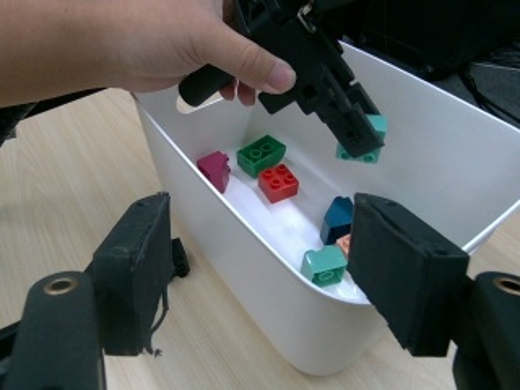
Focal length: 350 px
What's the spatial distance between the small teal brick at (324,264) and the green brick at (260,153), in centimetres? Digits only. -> 15.1
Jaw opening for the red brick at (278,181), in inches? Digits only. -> 1.4
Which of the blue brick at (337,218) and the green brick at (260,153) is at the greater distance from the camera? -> green brick
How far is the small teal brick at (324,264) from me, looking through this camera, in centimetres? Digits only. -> 28.7
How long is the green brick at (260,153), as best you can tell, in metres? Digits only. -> 0.055
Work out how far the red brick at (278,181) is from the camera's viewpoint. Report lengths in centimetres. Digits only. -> 36.3
